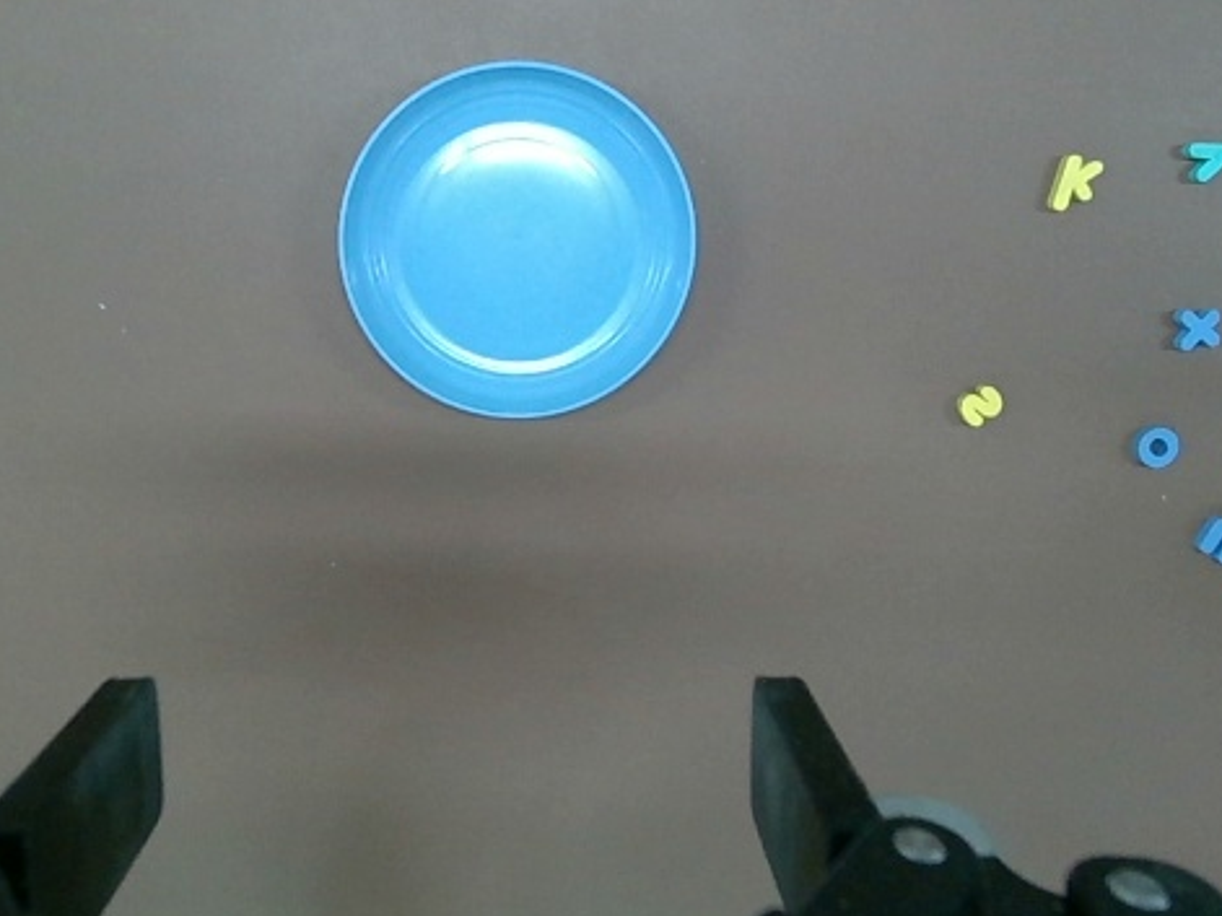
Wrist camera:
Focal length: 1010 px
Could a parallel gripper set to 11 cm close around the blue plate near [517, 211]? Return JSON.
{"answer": false}
